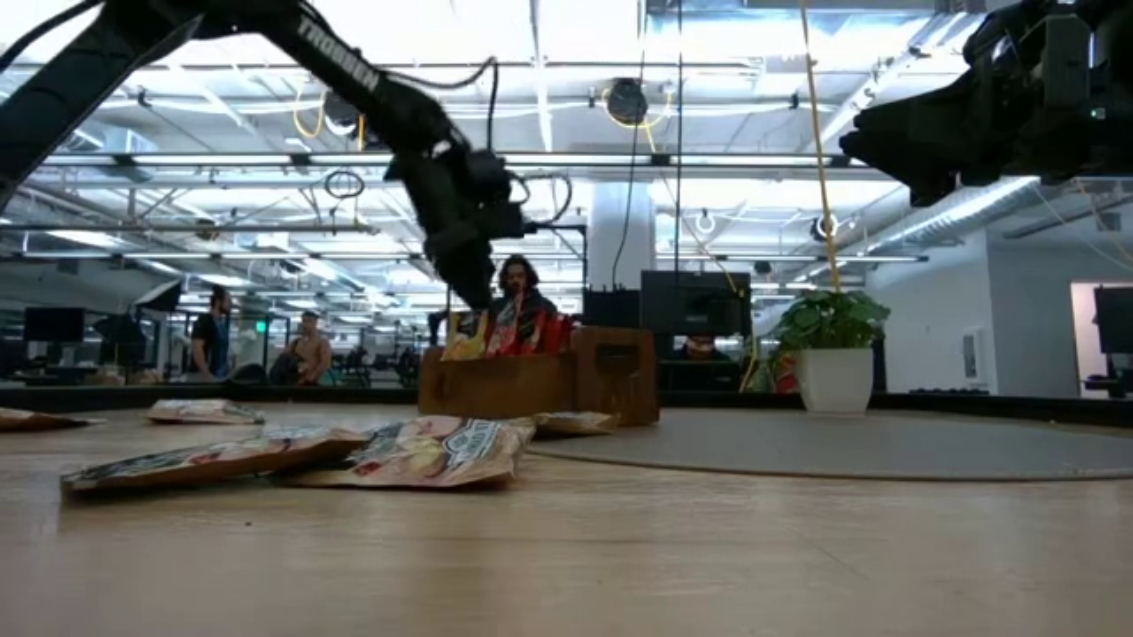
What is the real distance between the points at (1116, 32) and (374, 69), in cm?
61.4
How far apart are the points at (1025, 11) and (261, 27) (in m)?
0.63
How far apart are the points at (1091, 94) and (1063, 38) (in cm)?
3.3
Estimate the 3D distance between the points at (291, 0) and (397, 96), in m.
0.13
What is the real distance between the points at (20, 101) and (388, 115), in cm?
30.2
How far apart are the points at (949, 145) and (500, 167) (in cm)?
49.5
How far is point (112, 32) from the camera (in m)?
0.46
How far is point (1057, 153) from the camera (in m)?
0.36
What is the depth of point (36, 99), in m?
0.42
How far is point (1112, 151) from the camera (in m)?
0.36
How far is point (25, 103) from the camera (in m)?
0.42
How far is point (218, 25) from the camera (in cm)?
55.6
